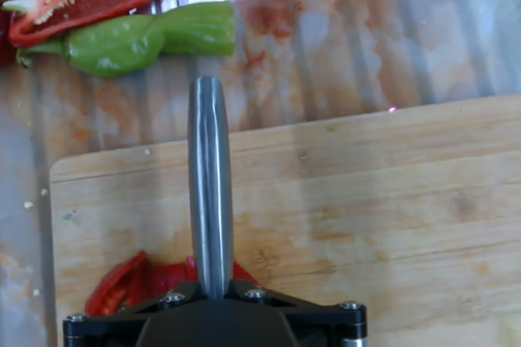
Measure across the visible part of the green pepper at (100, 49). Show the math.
True span ≈ 15.2 cm
Edges: (21, 64), (235, 24)
Span in the image = √((235 − 21)² + (64 − 24)²) = 218 px
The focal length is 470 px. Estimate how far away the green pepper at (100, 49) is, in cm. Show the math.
Distance from the camera = focal length × true span ÷ span in the image = 470 × 15.2 ÷ 218 = 32.8 cm
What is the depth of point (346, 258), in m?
0.30
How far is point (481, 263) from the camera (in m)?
0.29
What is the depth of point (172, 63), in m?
0.35
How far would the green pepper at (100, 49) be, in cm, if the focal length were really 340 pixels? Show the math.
Distance from the camera = focal length × true span ÷ span in the image = 340 × 15.2 ÷ 218 = 23.7 cm
